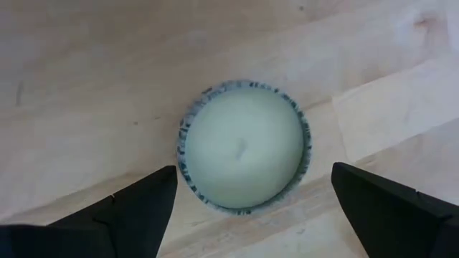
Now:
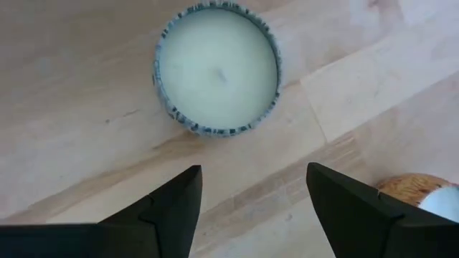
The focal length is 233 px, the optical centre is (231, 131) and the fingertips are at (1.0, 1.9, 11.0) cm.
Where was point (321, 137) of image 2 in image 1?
[343, 158]
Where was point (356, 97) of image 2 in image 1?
[384, 121]
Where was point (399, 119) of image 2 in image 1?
[424, 146]
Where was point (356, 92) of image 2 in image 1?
[386, 116]
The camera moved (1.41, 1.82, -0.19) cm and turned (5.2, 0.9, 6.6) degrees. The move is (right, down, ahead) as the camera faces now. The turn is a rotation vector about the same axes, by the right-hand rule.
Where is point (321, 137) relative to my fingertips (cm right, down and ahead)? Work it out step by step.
Match in image 1: (343, 158)
Lens distortion: small
Corrected for the turn = (343, 158) rotated by (-5.2, -0.9, -6.6) degrees = (343, 166)
Shift in y = 166 - 137 = 29 px
Pixels from centre = 166 - 131 = 35 px
Depth = (focal length * move down - pixels from centre * move ahead) / shift = (233 * 1.82 - 35 * (-0.19)) / 29 = (424.06 - (-6.65)) / 29 = 430.71 / 29 = 14.9 cm
Right of the camera = (x - centre x) * depth / focal length = (321 - 231) * 14.9 / 233 = 5.8 cm
Down from the camera = (y - centre y) * depth / focal length = (137 - 131) * 14.9 / 233 = 0.4 cm
From the fingertips = (right, down, depth) - fingertips = (5.8, 0.4, 14.9) - (1.0, 1.9, 11.0) = (4.8, -1.5, 3.9) cm
Between the fingers? no
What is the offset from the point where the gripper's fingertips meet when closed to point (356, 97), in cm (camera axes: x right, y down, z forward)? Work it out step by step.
Match in image 1: (384, 121)
Lens distortion: small
Corrected for the turn = (384, 121) rotated by (-5.2, -0.9, -6.6) degrees = (377, 125)
Shift in y = 125 - 97 = 28 px
Pixels from centre = 125 - 131 = -6 px
Depth = (focal length * move down - pixels from centre * move ahead) / shift = (233 * 1.82 - (-6) * (-0.19)) / 28 = (424.06 - 1.14) / 28 = 422.92 / 28 = 15.1 cm
Right of the camera = (x - centre x) * depth / focal length = (356 - 231) * 15.1 / 233 = 8.1 cm
Down from the camera = (y - centre y) * depth / focal length = (97 - 131) * 15.1 / 233 = -2.2 cm
From the fingertips = (right, down, depth) - fingertips = (8.1, -2.2, 15.1) - (1.0, 1.9, 11.0) = (7.1, -4.1, 4.1) cm
Between the fingers? no
